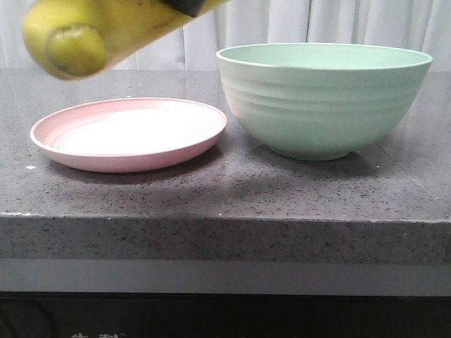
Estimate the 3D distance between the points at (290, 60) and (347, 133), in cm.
18.5
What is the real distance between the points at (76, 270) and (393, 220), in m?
0.257
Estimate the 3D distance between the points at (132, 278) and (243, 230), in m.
0.114
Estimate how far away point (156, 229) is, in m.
0.257
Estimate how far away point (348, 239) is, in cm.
25.6
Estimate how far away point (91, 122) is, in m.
0.426
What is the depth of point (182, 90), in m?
0.859
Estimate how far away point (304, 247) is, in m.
0.260
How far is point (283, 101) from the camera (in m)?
0.274
